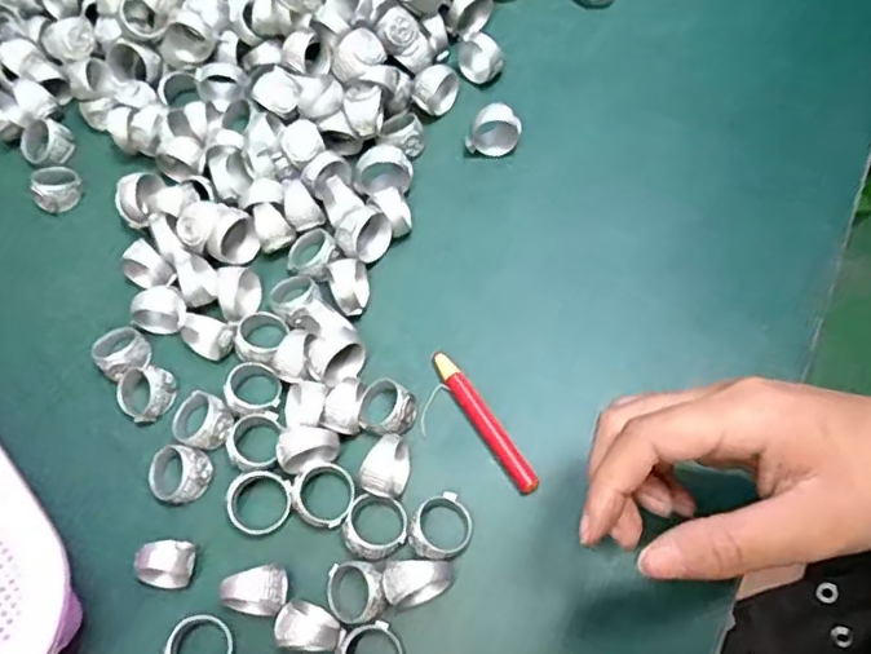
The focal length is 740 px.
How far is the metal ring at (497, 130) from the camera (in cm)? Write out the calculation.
Opposite edges: (469, 130), (522, 130)
Physical span ≈ 2.7 cm
Span in the image = 522 - 469 = 53 px
Depth = focal length · physical span / span in the image = 740 · 2.7 / 53 = 37.7 cm
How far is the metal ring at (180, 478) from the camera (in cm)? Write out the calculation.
Opposite edges: (147, 474), (213, 474)
Physical span ≈ 2.9 cm
Span in the image = 213 - 147 = 66 px
Depth = focal length · physical span / span in the image = 740 · 2.9 / 66 = 32.5 cm
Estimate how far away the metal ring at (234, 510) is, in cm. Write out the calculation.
Opposite edges: (225, 502), (291, 502)
Physical span ≈ 2.9 cm
Span in the image = 291 - 225 = 66 px
Depth = focal length · physical span / span in the image = 740 · 2.9 / 66 = 32.5 cm
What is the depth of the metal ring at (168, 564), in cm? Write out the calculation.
Opposite edges: (133, 564), (195, 564)
Physical span ≈ 2.6 cm
Span in the image = 195 - 133 = 62 px
Depth = focal length · physical span / span in the image = 740 · 2.6 / 62 = 31.0 cm
